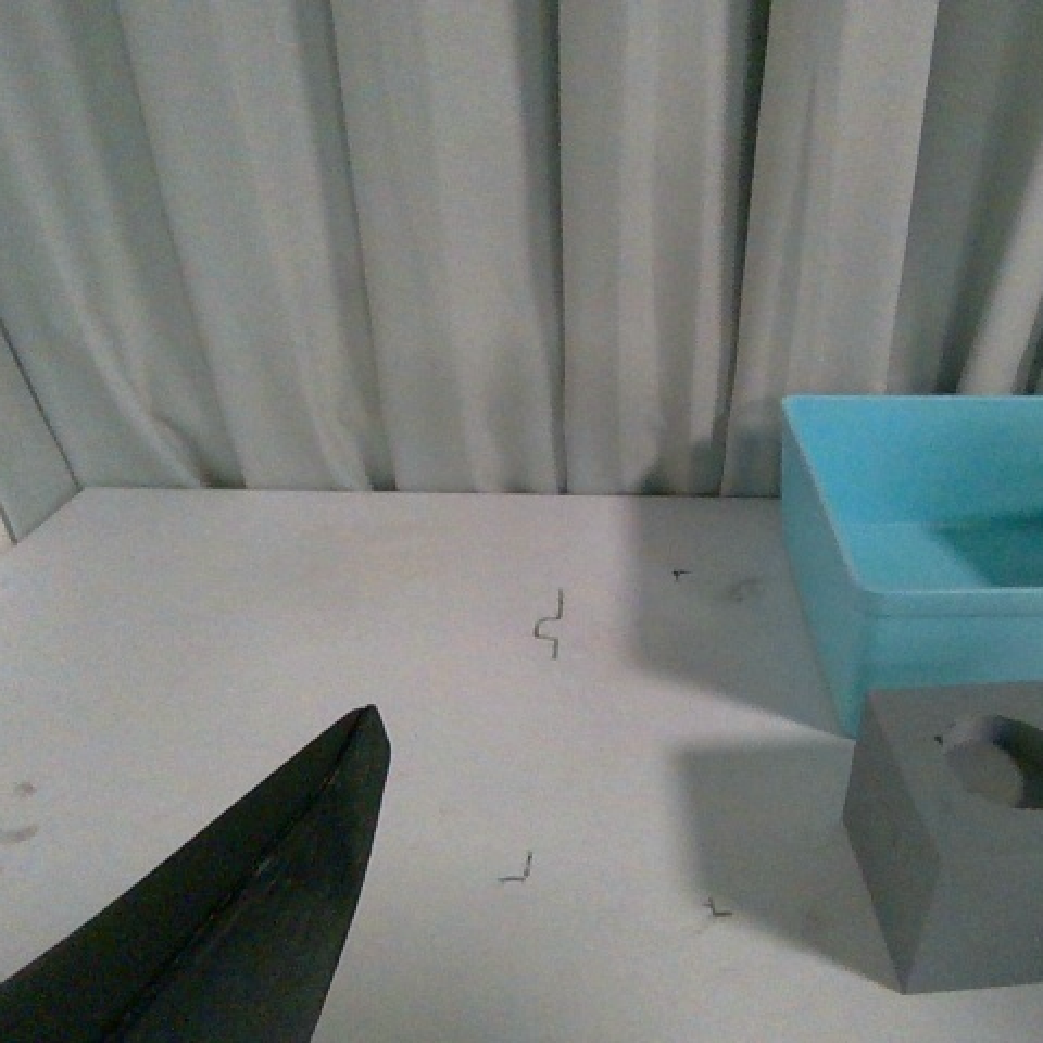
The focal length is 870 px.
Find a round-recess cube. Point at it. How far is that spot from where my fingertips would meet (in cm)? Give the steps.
Where the fingertips would meet: pixel (719, 716), depth ≈ 10.2 cm
Round-recess cube: pixel (994, 859), depth ≈ 30.0 cm
Ahead = object depth - fingertip depth = 30.0 - 10.2 = 19.8 cm
Right of the fingertips ≈ 11.3 cm
Down from the fingertips ≈ 9.2 cm
Distance = sqrt(ahead^2 + right^2 + down^2) = sqrt(19.8^2 + 11.3^2 + 9.2^2) = 24.6 cm
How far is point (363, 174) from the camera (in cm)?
53.3
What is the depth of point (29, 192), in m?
0.542
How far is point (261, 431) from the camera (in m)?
0.645
